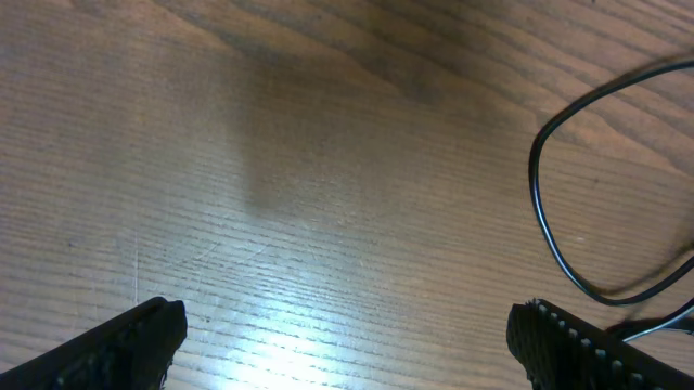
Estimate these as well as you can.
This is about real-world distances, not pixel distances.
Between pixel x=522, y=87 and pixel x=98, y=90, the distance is 21.7 cm.
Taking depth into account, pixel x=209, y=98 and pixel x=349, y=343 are 15.1 cm apart.
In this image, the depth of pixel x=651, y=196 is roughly 21.4 cm.
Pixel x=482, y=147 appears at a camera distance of 19.5 cm.
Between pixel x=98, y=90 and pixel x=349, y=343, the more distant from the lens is pixel x=349, y=343.
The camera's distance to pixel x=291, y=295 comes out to 19.1 cm.
